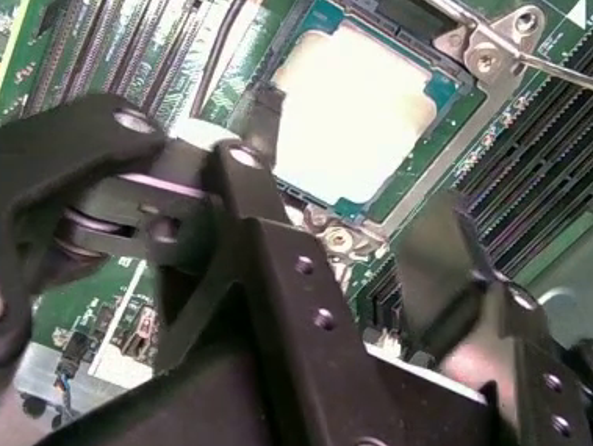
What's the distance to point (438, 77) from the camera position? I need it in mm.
162 millimetres
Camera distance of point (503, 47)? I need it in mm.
158 millimetres
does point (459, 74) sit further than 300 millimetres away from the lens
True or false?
False
